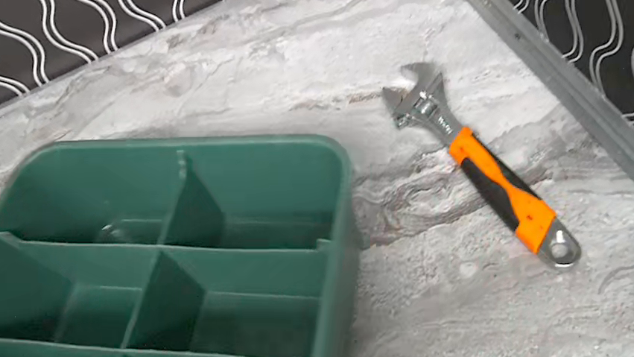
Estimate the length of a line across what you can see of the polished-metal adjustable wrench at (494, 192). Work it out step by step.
Actual span ≈ 16.5 cm
Opposite edges: (410, 89), (554, 265)
Span in pixels = sqrt((554 - 410)^2 + (265 - 89)^2) = 227 px
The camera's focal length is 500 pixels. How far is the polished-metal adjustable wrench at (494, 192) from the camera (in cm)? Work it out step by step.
Distance from the camera = focal length * actual span / span in pixels = 500 * 16.5 / 227 = 36.3 cm
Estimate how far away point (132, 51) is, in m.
0.511
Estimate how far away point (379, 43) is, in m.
0.445
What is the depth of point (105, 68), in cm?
50.6
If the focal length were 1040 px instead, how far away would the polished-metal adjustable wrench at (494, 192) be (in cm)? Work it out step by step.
Distance from the camera = focal length * actual span / span in pixels = 1040 * 16.5 / 227 = 75.6 cm
